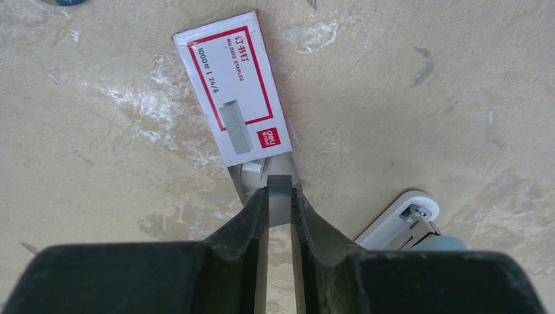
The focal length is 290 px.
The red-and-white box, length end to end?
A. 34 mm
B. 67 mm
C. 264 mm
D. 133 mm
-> B.
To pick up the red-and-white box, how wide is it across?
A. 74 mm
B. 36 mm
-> B.
